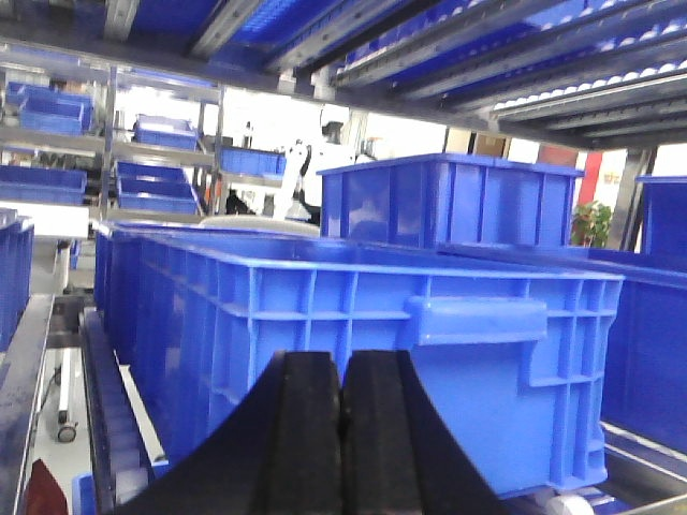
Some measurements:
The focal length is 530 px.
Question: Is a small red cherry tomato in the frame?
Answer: nope

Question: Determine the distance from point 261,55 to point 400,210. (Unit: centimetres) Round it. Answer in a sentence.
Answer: Point 261,55 and point 400,210 sit about 41 centimetres from each other.

